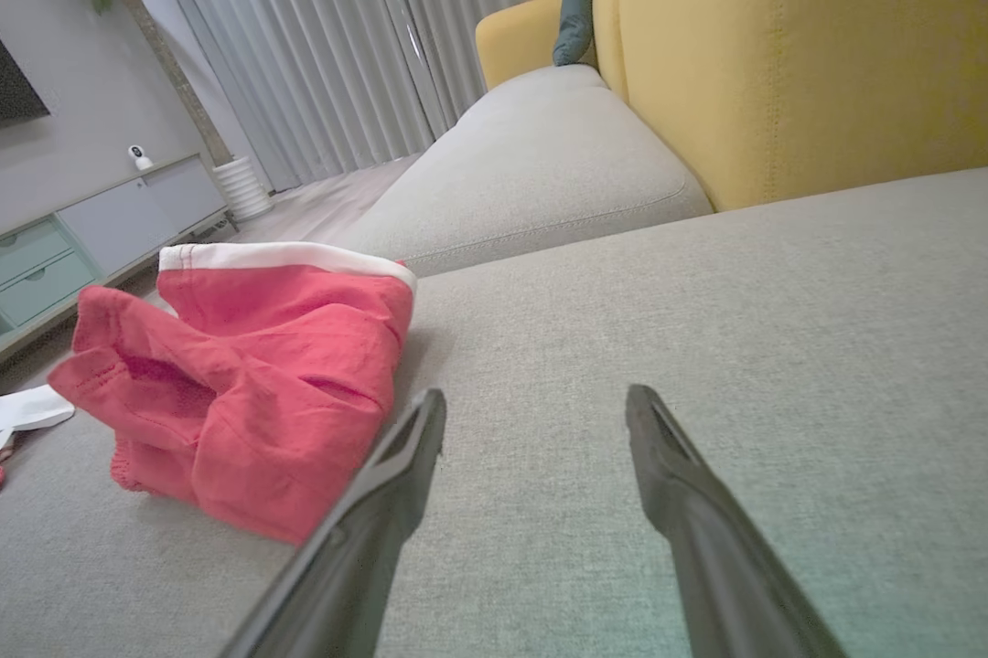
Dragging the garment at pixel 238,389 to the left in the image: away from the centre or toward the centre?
away from the centre
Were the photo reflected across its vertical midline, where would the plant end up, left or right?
right
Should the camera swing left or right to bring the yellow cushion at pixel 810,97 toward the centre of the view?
right
